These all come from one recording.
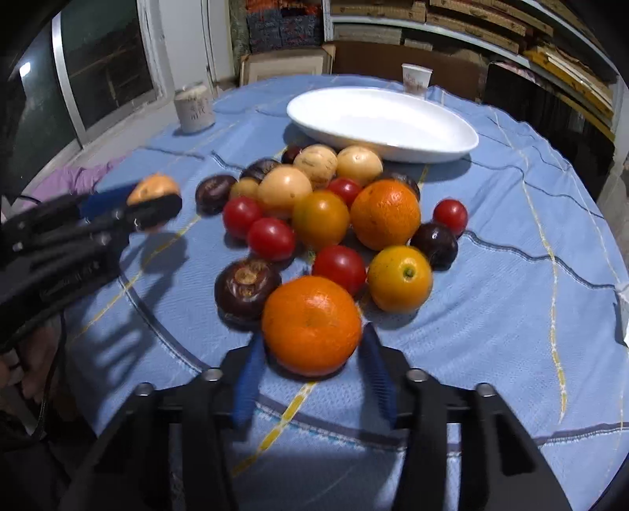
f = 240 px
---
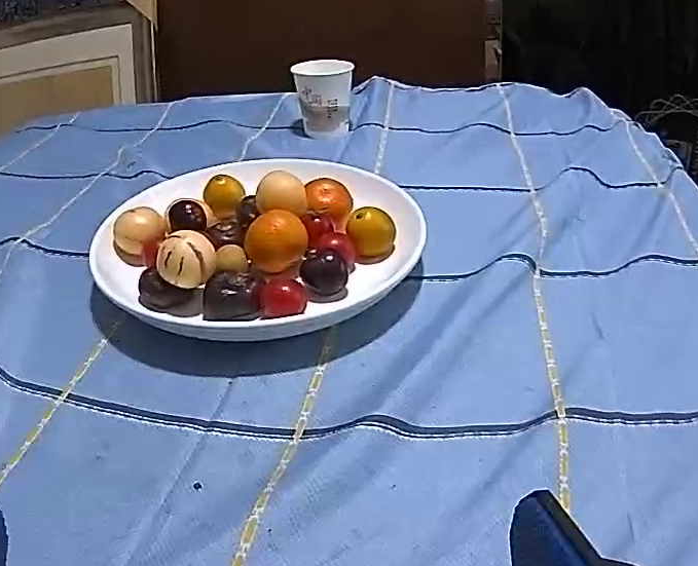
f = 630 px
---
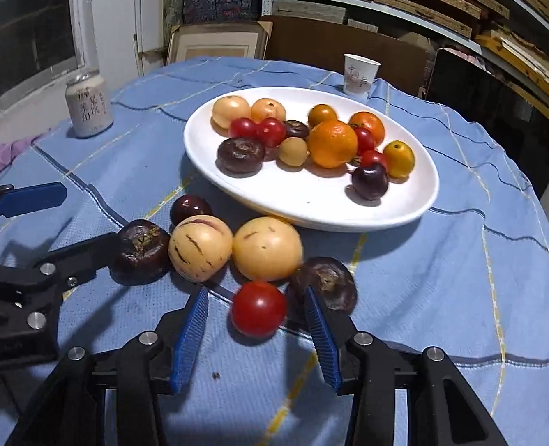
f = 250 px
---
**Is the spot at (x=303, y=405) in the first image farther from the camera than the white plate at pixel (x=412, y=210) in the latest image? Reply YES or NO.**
NO

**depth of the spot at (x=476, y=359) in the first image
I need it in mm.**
107 millimetres

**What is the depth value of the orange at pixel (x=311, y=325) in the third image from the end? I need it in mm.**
94 millimetres

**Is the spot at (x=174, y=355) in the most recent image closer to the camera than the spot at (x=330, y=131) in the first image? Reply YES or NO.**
YES

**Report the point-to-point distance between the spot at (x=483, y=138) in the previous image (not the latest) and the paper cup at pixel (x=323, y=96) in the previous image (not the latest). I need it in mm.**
192 millimetres

